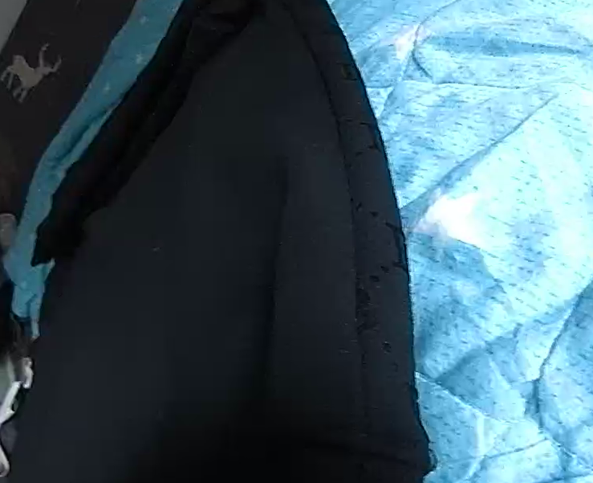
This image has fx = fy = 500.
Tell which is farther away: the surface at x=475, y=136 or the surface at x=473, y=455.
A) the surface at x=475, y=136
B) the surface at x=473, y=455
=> A) the surface at x=475, y=136
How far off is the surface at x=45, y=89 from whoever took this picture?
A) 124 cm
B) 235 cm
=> A) 124 cm
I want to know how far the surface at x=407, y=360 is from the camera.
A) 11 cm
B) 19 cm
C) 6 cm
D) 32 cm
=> A) 11 cm
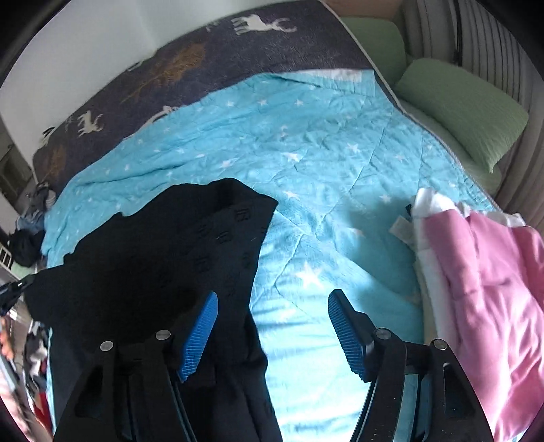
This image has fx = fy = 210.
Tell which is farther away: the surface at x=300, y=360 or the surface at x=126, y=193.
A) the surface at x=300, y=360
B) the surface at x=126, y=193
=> B) the surface at x=126, y=193
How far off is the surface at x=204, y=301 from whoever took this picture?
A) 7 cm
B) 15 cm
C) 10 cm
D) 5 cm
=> C) 10 cm
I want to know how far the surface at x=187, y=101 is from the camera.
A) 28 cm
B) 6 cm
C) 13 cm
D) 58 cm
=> D) 58 cm
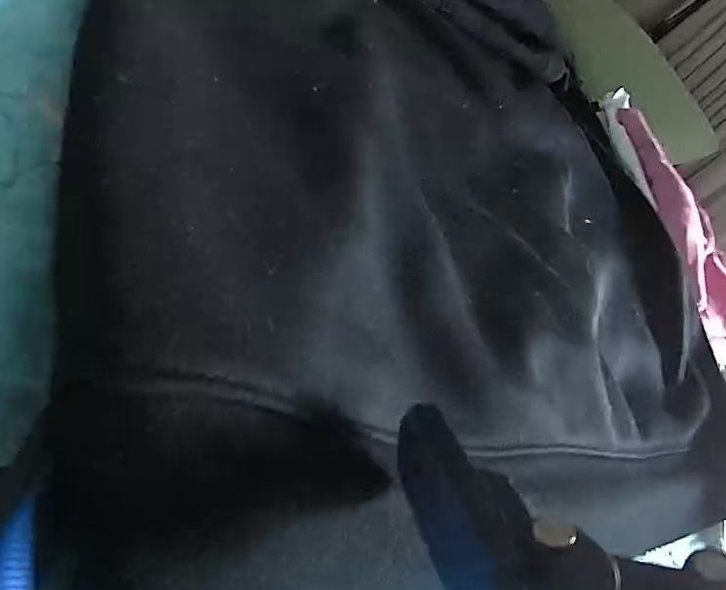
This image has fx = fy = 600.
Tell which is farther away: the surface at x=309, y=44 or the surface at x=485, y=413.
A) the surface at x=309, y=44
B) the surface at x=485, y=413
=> A) the surface at x=309, y=44
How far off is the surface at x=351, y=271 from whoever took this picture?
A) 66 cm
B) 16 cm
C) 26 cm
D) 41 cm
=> B) 16 cm
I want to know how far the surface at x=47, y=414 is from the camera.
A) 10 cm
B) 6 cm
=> A) 10 cm
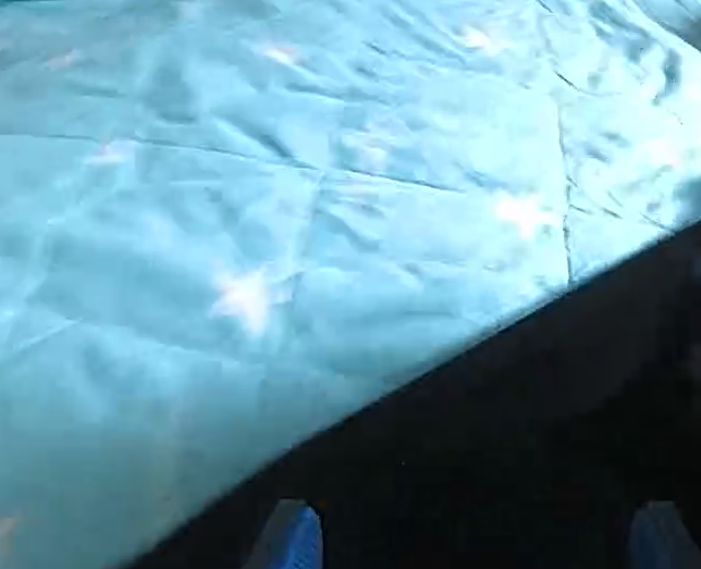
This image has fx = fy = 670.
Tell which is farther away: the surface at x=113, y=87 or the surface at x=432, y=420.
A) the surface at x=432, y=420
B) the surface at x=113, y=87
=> B) the surface at x=113, y=87
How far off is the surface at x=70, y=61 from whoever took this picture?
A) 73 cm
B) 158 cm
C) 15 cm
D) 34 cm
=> D) 34 cm
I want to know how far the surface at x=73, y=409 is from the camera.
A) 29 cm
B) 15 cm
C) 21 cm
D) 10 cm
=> C) 21 cm
